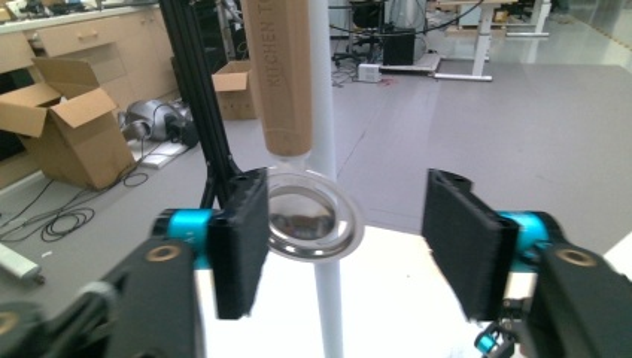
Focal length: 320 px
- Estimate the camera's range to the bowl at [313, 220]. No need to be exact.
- It's roughly 0.15 m from the lens.
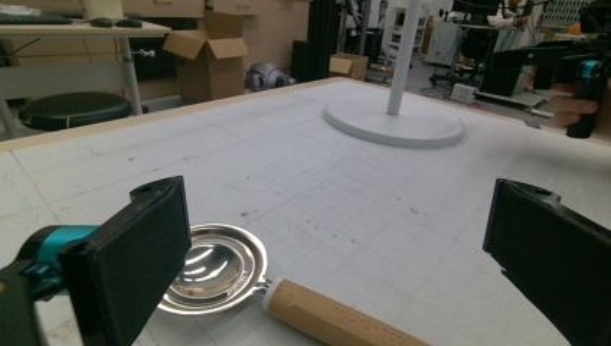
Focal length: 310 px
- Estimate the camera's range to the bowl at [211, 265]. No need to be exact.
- It's roughly 0.20 m from the lens.
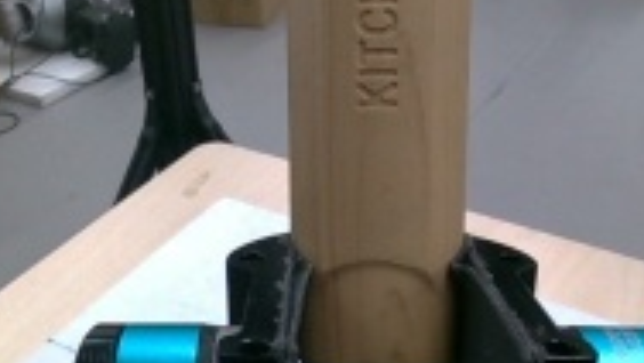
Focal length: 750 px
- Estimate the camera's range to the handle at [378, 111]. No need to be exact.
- It's roughly 0.10 m from the lens.
